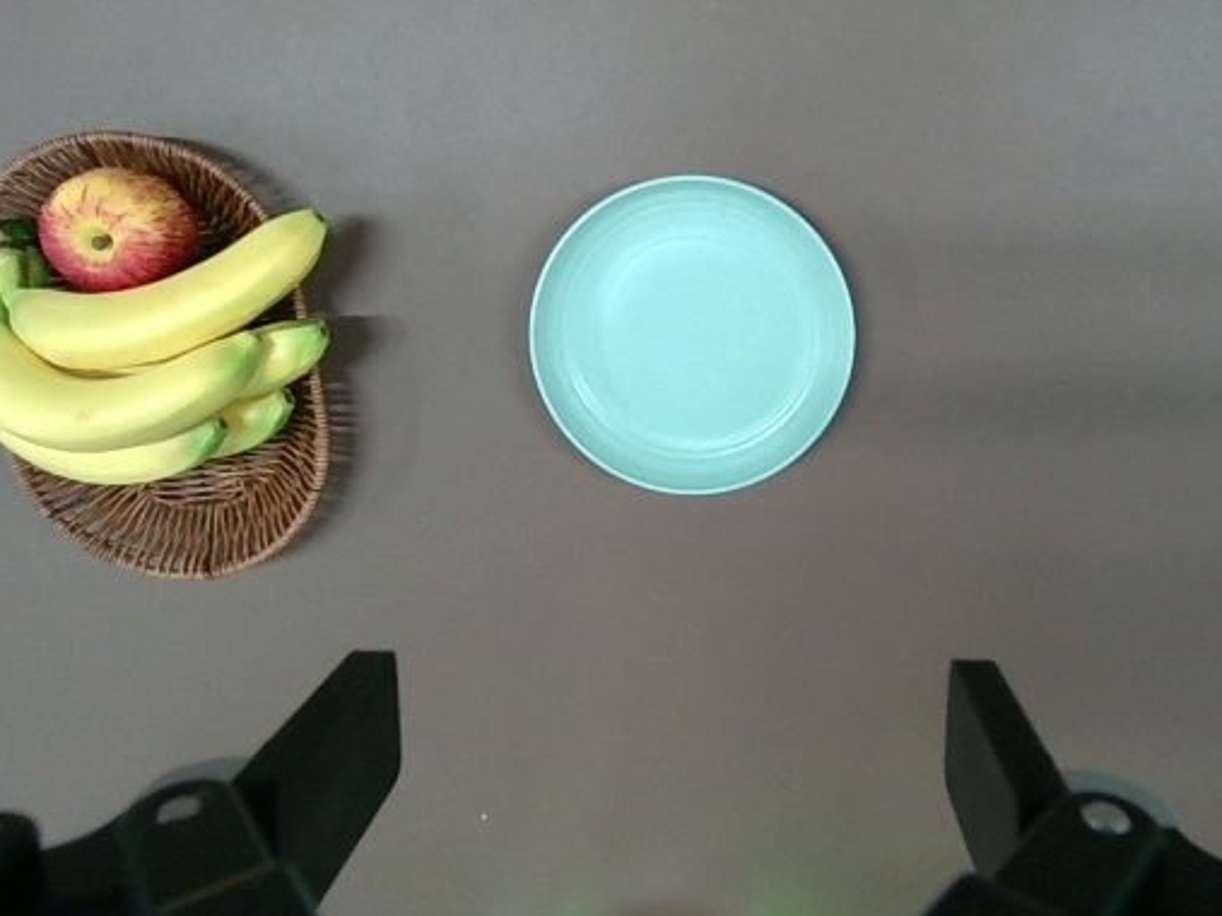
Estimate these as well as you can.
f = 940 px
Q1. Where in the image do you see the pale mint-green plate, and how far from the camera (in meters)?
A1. (692, 331), 0.591 meters

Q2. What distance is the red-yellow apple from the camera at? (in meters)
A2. That's 0.507 meters.

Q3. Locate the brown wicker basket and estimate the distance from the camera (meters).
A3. (172, 517), 0.609 meters

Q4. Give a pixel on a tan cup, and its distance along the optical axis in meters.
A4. I can't find the tan cup in this picture.

